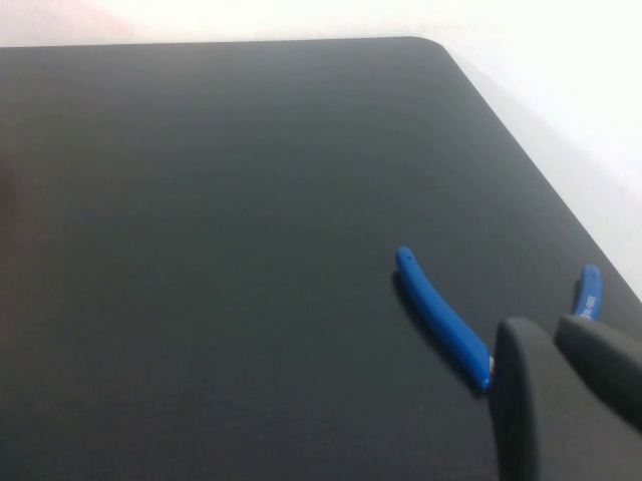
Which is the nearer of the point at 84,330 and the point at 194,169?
the point at 84,330

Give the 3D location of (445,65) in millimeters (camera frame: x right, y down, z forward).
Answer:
(111, -151, 504)

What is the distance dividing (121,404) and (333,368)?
0.274ft

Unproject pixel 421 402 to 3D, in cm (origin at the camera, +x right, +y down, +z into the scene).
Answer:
(4.3, 6.1, 23.9)

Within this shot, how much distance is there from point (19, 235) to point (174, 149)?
10.7 centimetres

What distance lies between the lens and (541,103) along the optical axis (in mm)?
543

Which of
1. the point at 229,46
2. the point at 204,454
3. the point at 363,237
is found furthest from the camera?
the point at 229,46

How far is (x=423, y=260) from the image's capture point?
301 mm

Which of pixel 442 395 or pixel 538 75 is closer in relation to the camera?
pixel 442 395

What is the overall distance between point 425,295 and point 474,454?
0.074 m

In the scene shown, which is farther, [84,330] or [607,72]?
[607,72]

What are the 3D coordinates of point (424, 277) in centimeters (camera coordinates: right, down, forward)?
(5.2, 1.4, 28.0)

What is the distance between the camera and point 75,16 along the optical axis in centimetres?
51.9

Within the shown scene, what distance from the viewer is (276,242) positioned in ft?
1.007

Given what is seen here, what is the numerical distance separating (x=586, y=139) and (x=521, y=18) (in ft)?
0.429

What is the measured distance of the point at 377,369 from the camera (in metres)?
0.250

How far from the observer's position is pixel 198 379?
24.0 cm

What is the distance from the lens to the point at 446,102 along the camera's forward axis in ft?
1.458

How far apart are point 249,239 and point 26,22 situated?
0.360 meters

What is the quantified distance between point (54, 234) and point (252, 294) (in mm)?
106

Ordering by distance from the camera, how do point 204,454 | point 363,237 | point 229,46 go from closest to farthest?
1. point 204,454
2. point 363,237
3. point 229,46

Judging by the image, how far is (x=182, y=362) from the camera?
0.809 feet

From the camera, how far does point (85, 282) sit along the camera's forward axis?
27.7 centimetres
